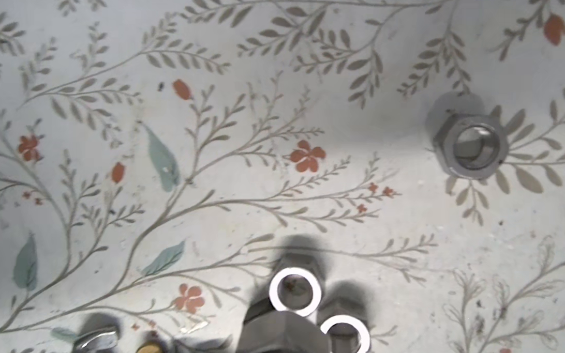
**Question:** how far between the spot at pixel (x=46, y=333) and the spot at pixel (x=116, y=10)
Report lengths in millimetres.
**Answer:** 164

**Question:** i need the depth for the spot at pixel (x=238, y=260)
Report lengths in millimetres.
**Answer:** 169

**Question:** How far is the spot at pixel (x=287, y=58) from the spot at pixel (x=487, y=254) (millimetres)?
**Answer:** 120

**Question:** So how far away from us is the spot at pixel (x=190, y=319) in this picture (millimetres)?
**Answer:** 178

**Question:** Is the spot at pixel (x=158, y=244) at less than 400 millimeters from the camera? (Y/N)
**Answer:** Y.

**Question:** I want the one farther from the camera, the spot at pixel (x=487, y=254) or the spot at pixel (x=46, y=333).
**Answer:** spot at pixel (x=46, y=333)

